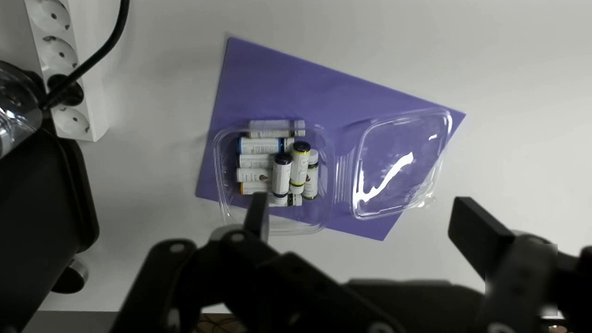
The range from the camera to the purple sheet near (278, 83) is 17.0in.
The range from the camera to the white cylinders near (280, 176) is 17.9in.
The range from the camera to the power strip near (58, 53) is 15.1in.
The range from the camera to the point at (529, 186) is 20.9in.
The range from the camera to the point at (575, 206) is 21.8in.
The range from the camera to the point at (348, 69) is 16.7in.
